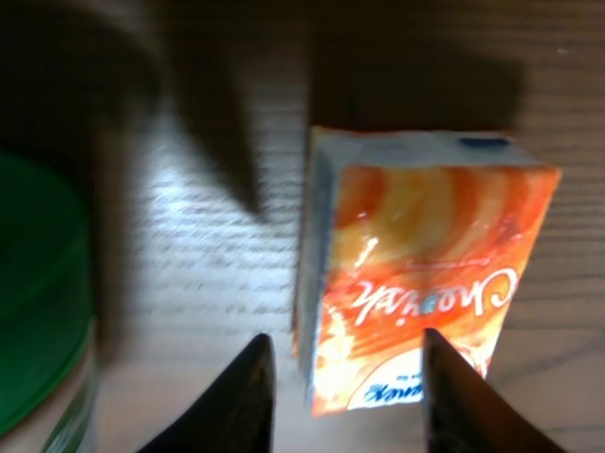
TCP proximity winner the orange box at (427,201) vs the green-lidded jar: The orange box
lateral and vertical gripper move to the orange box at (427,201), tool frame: Right by 1.8 cm; up by 3.7 cm
